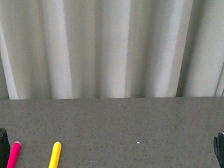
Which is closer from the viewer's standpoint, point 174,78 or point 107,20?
point 107,20

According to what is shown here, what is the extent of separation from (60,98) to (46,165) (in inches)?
9.85

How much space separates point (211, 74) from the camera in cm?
64.3

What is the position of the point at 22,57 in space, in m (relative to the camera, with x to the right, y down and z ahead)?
(-0.224, -0.067, 0.612)

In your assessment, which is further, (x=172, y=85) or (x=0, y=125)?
(x=172, y=85)

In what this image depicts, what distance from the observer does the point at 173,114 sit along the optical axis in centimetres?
61.2

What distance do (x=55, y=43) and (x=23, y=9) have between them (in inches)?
4.34

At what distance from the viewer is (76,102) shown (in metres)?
0.65

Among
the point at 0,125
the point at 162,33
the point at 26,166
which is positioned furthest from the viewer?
the point at 162,33

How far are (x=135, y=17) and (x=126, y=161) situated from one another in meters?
0.30

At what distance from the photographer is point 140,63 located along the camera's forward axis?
0.67m

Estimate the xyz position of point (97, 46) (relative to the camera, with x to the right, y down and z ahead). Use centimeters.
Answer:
(-3.9, -9.7, 64.8)

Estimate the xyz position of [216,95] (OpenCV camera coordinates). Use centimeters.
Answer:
(27.3, 3.0, 68.8)

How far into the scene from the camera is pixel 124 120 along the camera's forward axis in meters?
0.58

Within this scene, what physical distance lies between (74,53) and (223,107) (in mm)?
386

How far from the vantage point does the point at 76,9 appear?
1.850 ft

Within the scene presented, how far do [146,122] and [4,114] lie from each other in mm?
340

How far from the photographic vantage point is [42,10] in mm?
575

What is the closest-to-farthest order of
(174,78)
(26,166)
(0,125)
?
(26,166)
(0,125)
(174,78)

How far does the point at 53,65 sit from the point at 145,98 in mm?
255

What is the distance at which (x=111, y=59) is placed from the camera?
63.1 centimetres

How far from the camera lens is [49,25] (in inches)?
22.70
